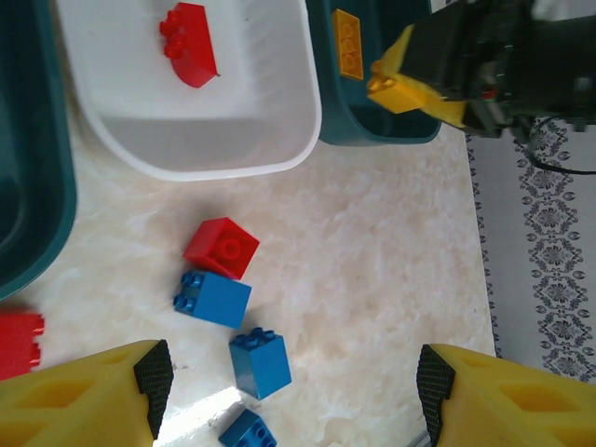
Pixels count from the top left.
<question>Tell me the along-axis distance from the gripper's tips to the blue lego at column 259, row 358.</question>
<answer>about 5.1 inches</answer>
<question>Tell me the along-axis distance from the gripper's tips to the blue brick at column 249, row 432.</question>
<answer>about 4.2 inches</answer>
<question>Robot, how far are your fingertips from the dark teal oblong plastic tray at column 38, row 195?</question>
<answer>about 7.5 inches</answer>
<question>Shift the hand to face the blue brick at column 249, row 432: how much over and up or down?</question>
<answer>1.3 inches left, 7.3 inches down</answer>
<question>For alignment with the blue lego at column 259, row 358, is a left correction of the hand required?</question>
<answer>yes</answer>
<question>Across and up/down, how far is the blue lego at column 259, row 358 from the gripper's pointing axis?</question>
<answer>1.0 inches left, 5.2 inches down</answer>
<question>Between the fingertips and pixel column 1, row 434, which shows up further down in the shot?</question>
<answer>pixel column 1, row 434</answer>
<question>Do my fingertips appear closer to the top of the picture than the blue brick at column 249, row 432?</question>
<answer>yes</answer>
